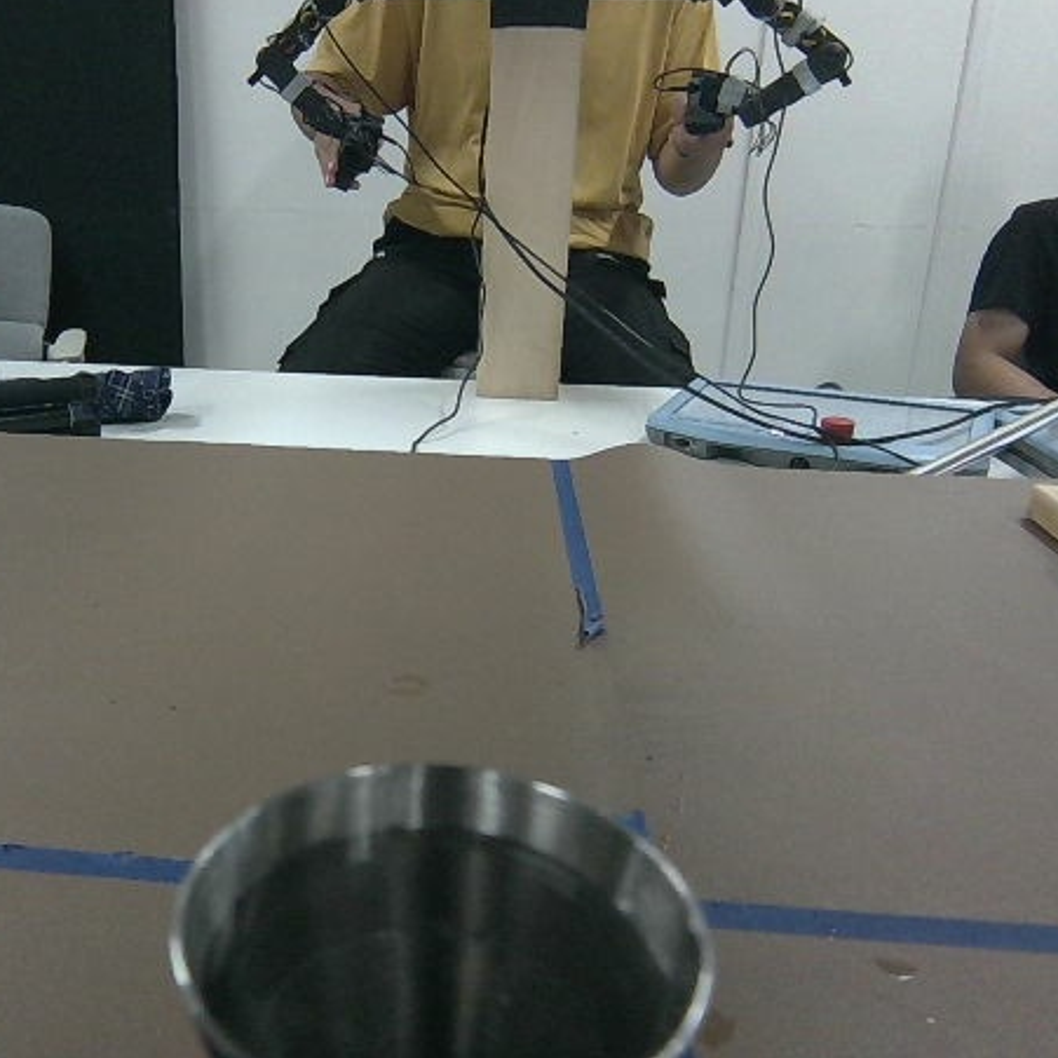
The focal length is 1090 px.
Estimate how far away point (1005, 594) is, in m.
0.468
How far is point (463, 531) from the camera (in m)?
0.531
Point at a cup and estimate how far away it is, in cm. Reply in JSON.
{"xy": [407, 909], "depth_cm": 11.8}
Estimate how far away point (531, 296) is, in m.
1.205
